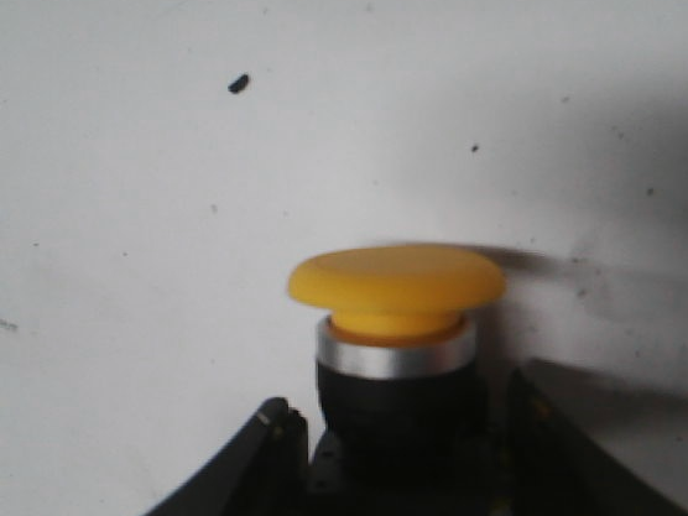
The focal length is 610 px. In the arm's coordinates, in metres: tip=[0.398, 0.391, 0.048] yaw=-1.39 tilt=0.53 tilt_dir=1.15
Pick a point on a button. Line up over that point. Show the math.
Button: pixel (396, 288)
Spot straight below the gripper: (407, 441)
Offset right in the picture ≈ 0.006 m
Offset up in the picture ≈ 0.030 m
Picture right, in the arm's axes = (cos(yaw), sin(yaw)) = (cos(-1.39), sin(-1.39)) = (0.180, -0.984)
Picture up, in the arm's axes = (-sin(yaw), cos(yaw)) = (0.984, 0.180)
Move = offset right * picture right + offset up * picture up = 0.006 * (0.180, -0.984) + 0.030 * (0.984, 0.180) = (0.031, -0.001) m
Goal = tip + move = (0.398, 0.391) + (0.031, -0.001) = (0.429, 0.390) m
Distance to move = sqrt(0.031^2 + (-0.001)^2) = 0.031 m
Lined up before moving (within 0.02 m)? 0.031 >= 0.02, so no
